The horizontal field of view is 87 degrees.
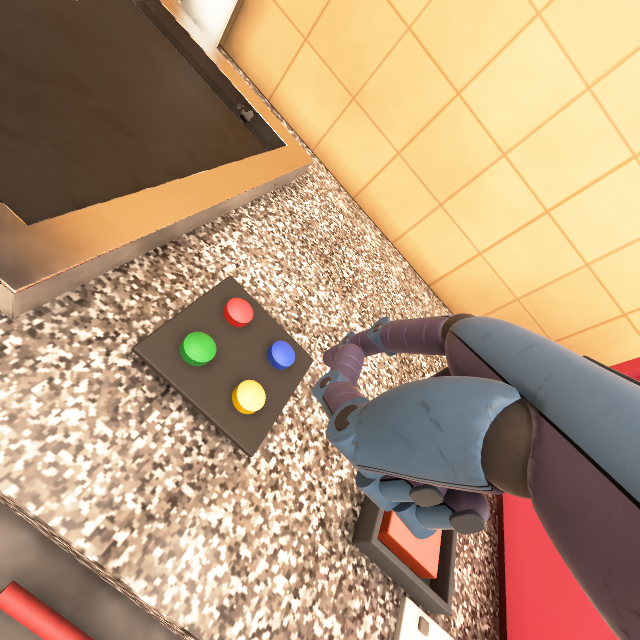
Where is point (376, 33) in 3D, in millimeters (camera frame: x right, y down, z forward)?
(87, -444, 521)

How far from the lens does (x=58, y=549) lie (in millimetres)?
229

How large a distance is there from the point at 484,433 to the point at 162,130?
1.536ft

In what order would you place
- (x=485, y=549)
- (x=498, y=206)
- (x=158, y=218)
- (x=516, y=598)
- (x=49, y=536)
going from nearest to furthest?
(x=49, y=536)
(x=158, y=218)
(x=516, y=598)
(x=485, y=549)
(x=498, y=206)

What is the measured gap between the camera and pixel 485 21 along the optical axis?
46.8 centimetres

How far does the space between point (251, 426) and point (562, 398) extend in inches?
10.08

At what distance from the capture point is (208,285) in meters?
0.35

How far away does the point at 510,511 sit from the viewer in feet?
1.49

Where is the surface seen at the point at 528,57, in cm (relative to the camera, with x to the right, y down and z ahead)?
(29.2, -36.8, 47.1)

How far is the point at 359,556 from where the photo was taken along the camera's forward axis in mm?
314

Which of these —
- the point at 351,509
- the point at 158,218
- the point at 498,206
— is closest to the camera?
the point at 158,218

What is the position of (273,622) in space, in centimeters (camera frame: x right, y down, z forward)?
(-3.4, 22.1, 24.5)

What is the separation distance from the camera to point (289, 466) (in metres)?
0.31

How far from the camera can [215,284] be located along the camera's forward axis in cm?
35.5

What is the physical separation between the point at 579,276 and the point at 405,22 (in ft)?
1.65

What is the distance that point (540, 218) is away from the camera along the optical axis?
56.8 centimetres

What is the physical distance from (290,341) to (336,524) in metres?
0.18

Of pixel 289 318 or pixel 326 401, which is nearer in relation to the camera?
pixel 326 401

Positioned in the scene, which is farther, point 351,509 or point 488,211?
point 488,211

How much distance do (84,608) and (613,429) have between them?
1.039ft

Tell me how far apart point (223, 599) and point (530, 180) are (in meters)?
0.66

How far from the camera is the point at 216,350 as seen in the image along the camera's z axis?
0.30 metres
